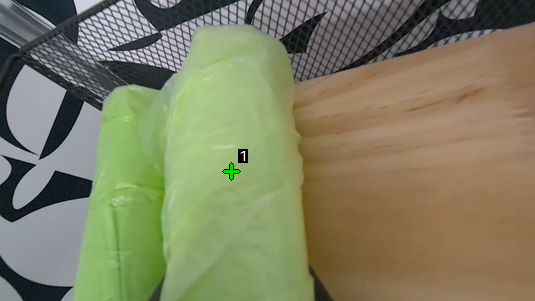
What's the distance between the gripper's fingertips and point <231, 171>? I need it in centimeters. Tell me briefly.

About 4.3 cm straight-line.

